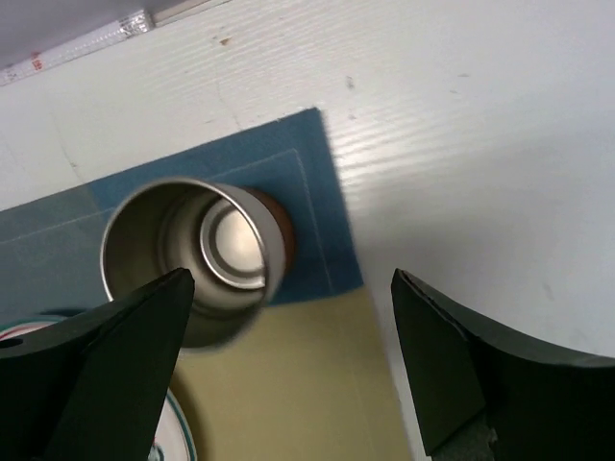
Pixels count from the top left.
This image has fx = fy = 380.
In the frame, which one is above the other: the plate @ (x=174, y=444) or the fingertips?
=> The fingertips appear above the plate @ (x=174, y=444) in the frame.
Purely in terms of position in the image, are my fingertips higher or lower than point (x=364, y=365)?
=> In the image, the fingertips appear higher than point (x=364, y=365).
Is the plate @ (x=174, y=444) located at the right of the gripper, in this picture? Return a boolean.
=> False
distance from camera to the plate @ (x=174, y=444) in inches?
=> Looks like 10.6 inches.
